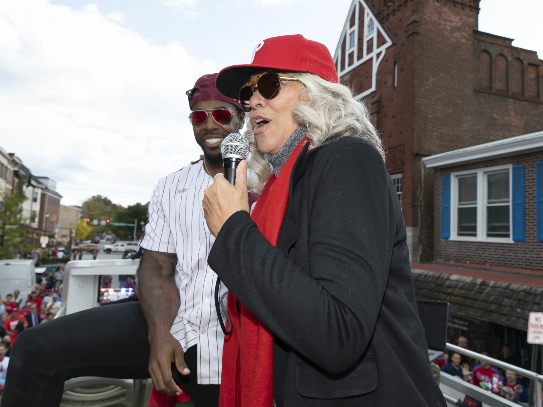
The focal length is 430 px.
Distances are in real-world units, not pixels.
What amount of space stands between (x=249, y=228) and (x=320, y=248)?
221mm

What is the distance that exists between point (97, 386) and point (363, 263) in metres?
3.10

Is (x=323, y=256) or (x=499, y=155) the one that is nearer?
(x=323, y=256)

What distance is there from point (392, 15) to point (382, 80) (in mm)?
2774

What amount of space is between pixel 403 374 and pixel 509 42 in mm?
20852

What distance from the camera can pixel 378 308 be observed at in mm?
1119

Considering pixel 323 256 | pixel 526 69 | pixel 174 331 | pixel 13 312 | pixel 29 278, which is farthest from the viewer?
pixel 29 278

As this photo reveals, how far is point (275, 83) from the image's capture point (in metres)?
1.63

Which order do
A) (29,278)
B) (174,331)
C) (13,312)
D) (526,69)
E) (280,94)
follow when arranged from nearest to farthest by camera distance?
(280,94) < (174,331) < (13,312) < (526,69) < (29,278)

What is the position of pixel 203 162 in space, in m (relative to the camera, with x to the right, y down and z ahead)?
(-0.39, -0.24, 2.56)

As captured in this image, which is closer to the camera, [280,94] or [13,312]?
[280,94]

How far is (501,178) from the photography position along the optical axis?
12.7 metres

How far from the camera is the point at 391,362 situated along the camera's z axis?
1182mm

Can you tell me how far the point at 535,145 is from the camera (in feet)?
36.4

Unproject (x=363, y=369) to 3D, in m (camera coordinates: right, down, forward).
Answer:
(0.25, 0.46, 1.18)

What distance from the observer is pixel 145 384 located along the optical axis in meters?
3.36

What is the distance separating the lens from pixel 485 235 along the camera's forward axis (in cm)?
1300

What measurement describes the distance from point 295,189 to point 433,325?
4.76 meters

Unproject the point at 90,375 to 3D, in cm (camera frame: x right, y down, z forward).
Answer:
(-85, 81, 209)

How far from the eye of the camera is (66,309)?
558 centimetres

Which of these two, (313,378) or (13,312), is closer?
(313,378)

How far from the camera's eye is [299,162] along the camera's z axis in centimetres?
136

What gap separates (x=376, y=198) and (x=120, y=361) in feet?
5.40
